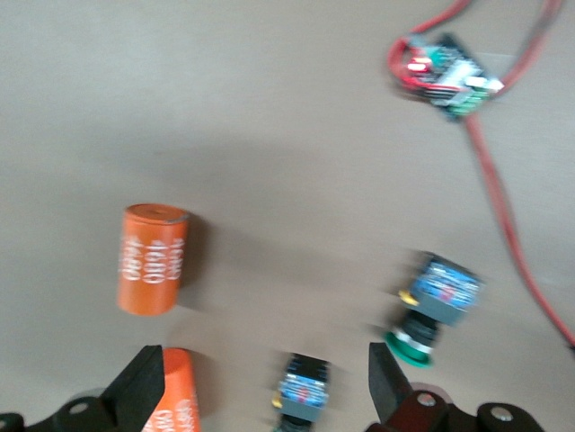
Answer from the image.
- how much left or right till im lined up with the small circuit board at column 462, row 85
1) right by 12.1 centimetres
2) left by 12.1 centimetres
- 1) right by 12.1 centimetres
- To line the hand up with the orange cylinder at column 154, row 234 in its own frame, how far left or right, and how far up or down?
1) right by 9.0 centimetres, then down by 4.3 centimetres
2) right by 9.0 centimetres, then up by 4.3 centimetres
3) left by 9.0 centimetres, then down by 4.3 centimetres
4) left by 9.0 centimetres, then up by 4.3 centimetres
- 4) left by 9.0 centimetres, then up by 4.3 centimetres
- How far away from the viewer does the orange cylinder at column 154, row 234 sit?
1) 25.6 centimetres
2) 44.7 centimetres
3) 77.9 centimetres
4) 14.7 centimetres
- 1) 25.6 centimetres
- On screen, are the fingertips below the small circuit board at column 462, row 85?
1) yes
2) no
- 1) yes
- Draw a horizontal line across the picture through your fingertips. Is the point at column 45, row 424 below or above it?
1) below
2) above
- 1) below
